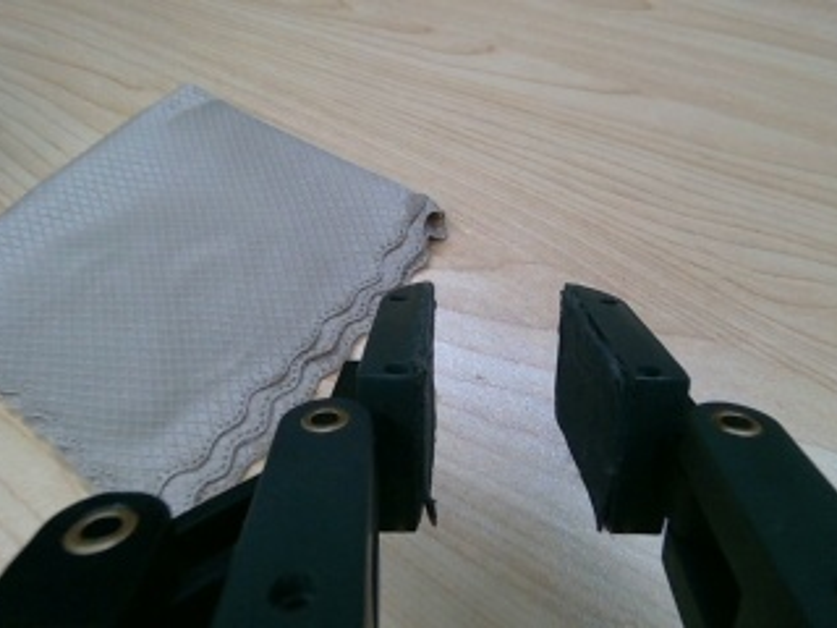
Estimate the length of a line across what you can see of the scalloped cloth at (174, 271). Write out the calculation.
True size ≈ 12.4 cm
Endpoints: (31, 424), (298, 140)
Size in the image = √((298 − 31)² + (424 − 140)²) = 390 px
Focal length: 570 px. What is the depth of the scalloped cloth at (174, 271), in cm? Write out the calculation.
Depth = focal length × true size ÷ size in the image = 570 × 12.4 ÷ 390 = 18.1 cm
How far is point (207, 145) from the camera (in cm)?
21.6
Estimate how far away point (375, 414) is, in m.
0.075
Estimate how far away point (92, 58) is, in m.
0.261
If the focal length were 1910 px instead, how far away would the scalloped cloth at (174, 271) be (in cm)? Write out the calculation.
Depth = focal length × true size ÷ size in the image = 1910 × 12.4 ÷ 390 = 60.7 cm
